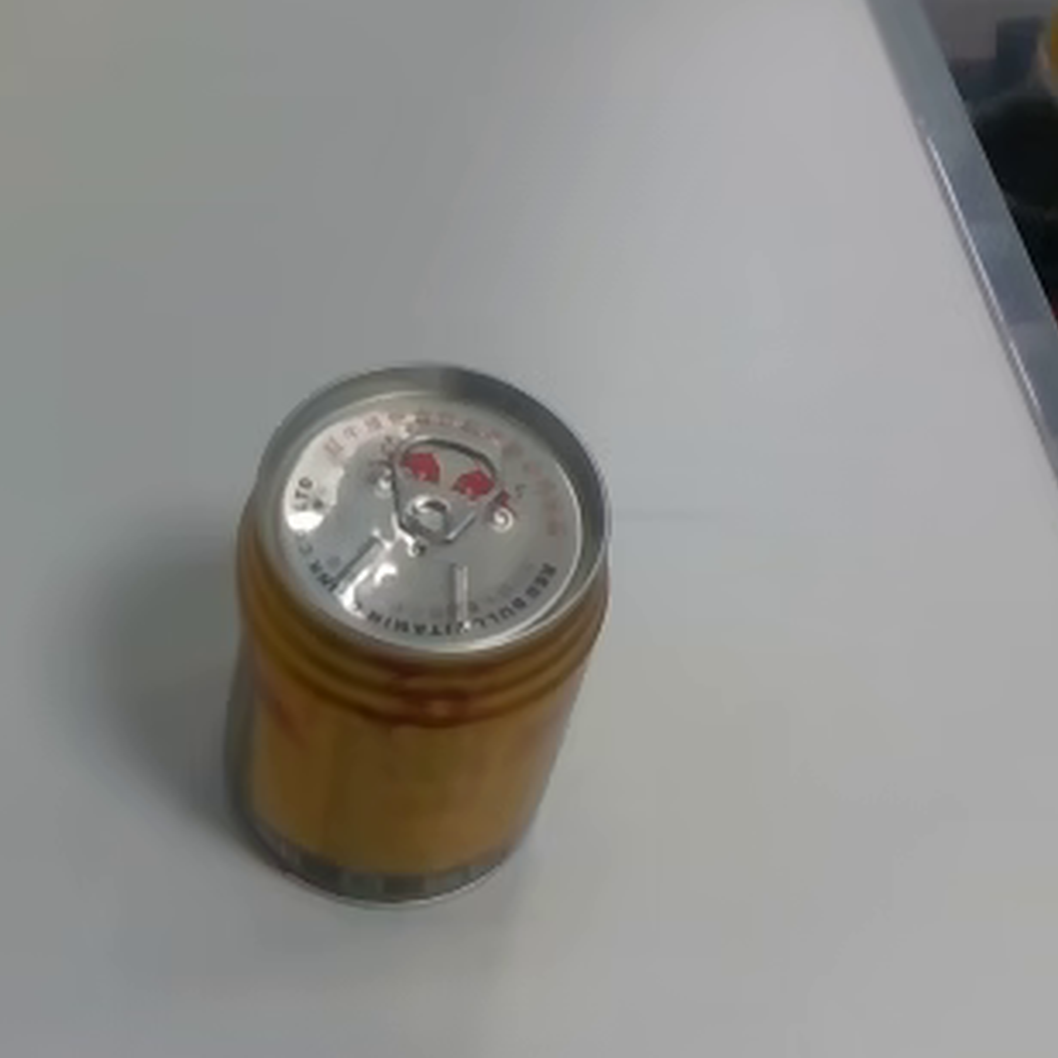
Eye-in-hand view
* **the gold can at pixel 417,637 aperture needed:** 6cm.
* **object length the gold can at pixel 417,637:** 10cm.
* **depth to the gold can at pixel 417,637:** 34cm.
